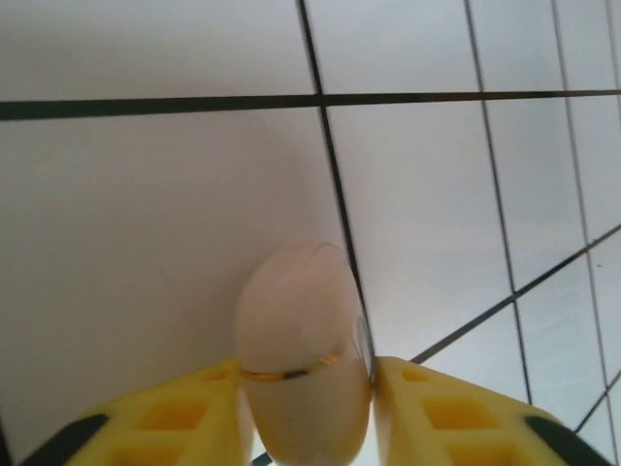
1. From the camera's viewpoint, is the point at x=353, y=160 closer in than the point at x=425, y=216?
A: Yes B: No
A
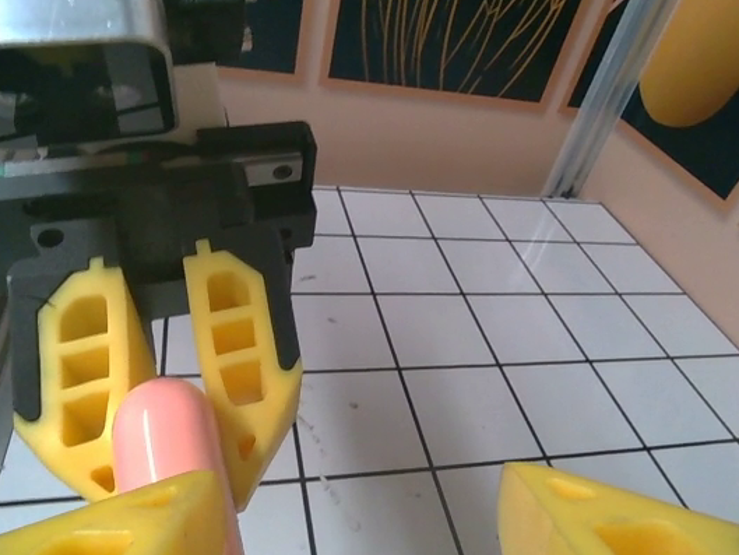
2. From the camera's viewpoint, is the point at x=46, y=499 closer in than the point at x=563, y=544?
A: Yes B: No
B
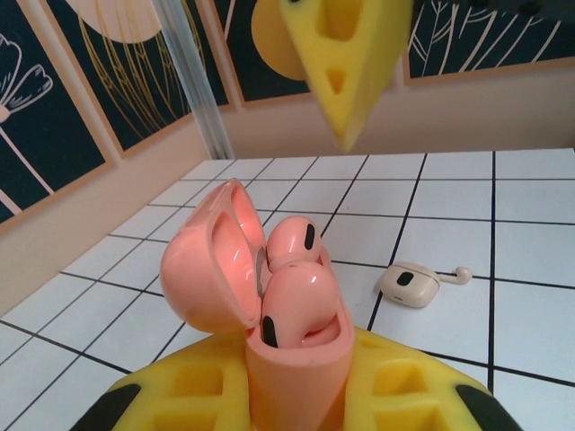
3. From the camera's viewpoint, is the point at x=322, y=387 closer in than the point at x=115, y=338?
A: No B: Yes
B
